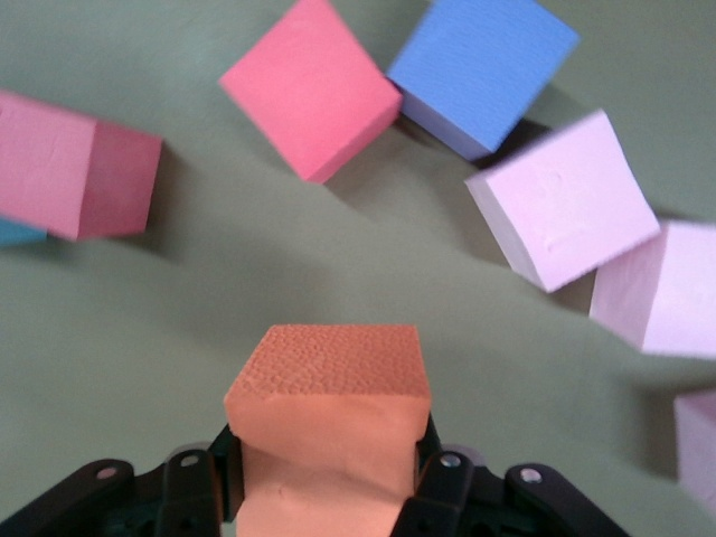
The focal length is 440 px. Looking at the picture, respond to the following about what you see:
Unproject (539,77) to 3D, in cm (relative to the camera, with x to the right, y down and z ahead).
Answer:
(7.9, -8.7, 19.1)

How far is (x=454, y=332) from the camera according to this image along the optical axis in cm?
27.5

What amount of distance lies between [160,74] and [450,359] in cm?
25.1

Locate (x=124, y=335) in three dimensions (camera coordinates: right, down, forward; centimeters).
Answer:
(-16.0, 4.2, 29.1)

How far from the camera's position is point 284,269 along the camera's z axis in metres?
0.275

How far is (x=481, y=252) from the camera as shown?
0.265m

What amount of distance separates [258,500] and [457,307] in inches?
6.77

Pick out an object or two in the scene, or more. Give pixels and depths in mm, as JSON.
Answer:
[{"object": "orange block", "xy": [331, 421], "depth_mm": 129}]

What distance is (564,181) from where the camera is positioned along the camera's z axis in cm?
19.8

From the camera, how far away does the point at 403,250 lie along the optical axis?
268mm

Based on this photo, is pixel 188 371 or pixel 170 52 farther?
pixel 188 371

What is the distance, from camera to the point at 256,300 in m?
0.280

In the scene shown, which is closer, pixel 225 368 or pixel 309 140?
pixel 309 140

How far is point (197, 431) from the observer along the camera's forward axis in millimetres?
301

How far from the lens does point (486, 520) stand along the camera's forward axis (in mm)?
104

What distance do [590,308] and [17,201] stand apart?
325 mm

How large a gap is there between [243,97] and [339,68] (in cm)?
4.6

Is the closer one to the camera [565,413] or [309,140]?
[309,140]
